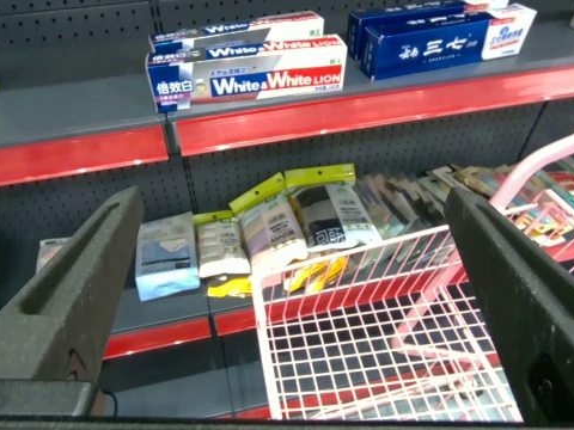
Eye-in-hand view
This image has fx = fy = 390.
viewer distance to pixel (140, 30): 63.8cm.
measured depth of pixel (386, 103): 49.2cm.
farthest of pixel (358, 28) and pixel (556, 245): Pixel (556, 245).
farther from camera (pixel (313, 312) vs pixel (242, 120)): Pixel (313, 312).
